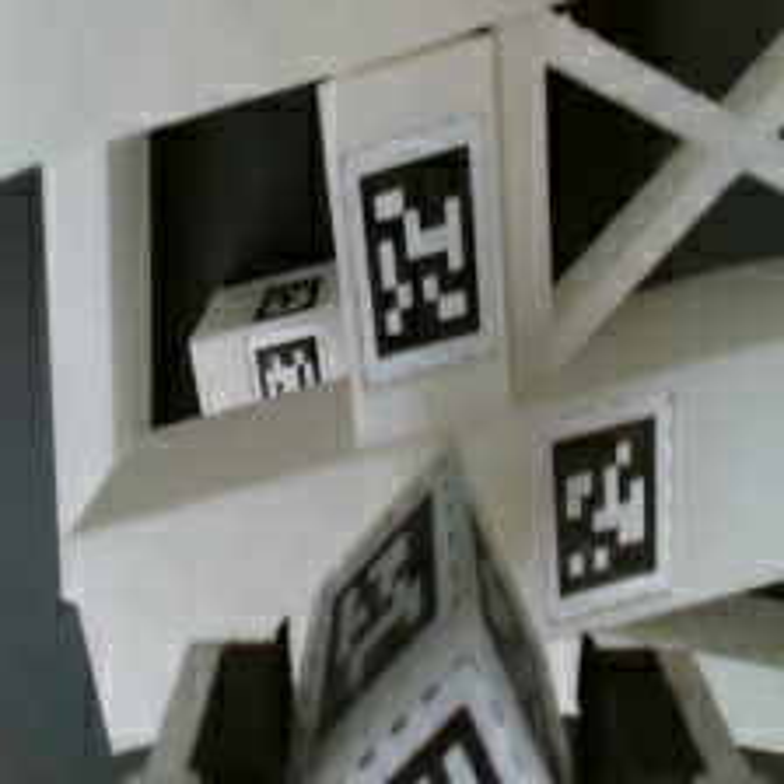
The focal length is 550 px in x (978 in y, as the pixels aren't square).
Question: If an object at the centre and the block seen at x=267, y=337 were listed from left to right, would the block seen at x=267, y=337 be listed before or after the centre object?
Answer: before

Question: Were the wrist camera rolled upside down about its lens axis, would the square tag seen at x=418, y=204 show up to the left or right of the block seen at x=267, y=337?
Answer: left

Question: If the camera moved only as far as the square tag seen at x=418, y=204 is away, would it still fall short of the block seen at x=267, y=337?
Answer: yes

